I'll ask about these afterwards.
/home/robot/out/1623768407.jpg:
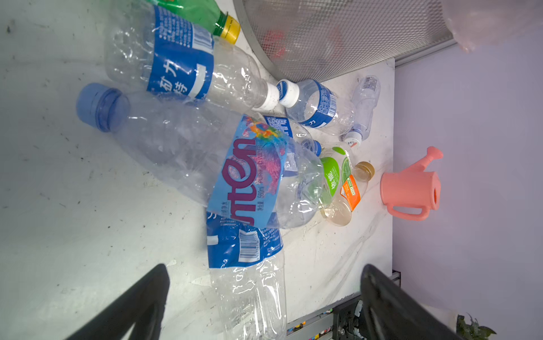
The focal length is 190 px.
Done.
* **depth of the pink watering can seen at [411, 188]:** 50.6 cm
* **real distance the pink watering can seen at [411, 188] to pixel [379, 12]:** 47.3 cm
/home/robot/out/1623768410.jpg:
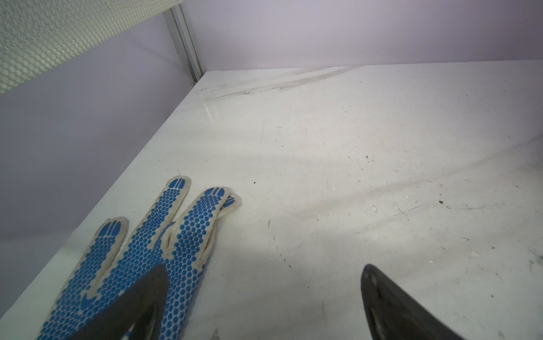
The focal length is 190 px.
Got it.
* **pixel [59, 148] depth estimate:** 21.4 cm
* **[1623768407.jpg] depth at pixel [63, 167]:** 14.6 cm
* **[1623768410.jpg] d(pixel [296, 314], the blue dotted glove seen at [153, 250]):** 12.5 cm
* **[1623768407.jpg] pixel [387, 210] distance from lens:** 58.8 cm
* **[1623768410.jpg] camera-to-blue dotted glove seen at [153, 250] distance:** 16.4 cm
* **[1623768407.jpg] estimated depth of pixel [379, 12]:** 17.4 cm
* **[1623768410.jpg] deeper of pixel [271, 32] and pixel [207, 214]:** Pixel [271, 32]
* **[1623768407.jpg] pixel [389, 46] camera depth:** 20.3 cm
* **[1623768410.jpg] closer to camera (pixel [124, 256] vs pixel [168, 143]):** Pixel [124, 256]
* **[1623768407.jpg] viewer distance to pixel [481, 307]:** 50.6 cm
